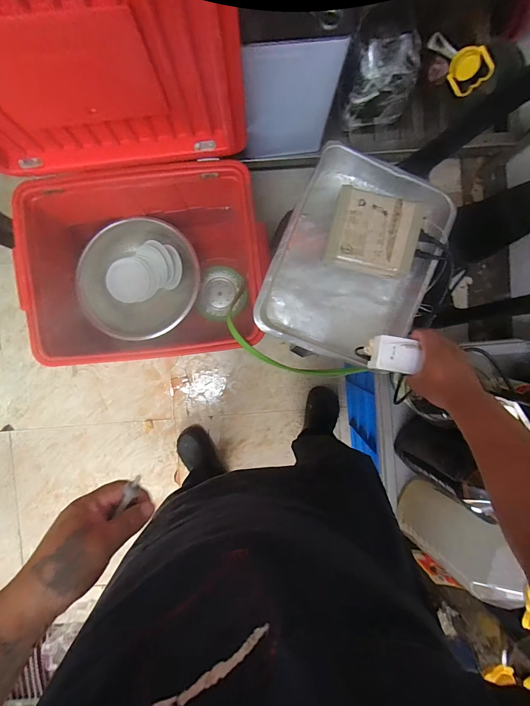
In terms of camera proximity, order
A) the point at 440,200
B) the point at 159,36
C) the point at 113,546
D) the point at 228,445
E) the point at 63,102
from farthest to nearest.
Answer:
the point at 228,445
the point at 440,200
the point at 63,102
the point at 159,36
the point at 113,546

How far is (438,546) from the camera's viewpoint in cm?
66.6

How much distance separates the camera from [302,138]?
86.8 cm

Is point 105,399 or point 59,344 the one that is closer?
point 59,344

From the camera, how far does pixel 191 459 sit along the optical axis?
1092 millimetres

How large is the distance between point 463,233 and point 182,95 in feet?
2.16

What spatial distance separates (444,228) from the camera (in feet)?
2.22

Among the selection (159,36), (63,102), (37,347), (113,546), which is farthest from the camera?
(37,347)

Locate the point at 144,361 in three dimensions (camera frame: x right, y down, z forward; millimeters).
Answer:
(-435, 31, 1157)

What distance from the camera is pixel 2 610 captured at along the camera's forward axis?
25.2 centimetres

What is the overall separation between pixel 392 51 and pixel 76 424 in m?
1.43

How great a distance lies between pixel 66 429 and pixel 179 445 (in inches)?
16.48

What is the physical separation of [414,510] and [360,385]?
1.188ft

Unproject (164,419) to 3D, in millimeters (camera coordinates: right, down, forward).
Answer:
(-366, 240, 1160)

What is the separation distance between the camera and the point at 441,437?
0.69 meters

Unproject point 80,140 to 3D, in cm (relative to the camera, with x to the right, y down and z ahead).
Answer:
(-39.9, -45.9, 68.8)

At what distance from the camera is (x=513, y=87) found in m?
0.75

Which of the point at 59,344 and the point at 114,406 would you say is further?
the point at 114,406

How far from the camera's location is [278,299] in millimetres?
719

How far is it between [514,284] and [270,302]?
84.5cm

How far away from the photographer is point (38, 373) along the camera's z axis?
3.795ft

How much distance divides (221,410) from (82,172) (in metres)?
0.81
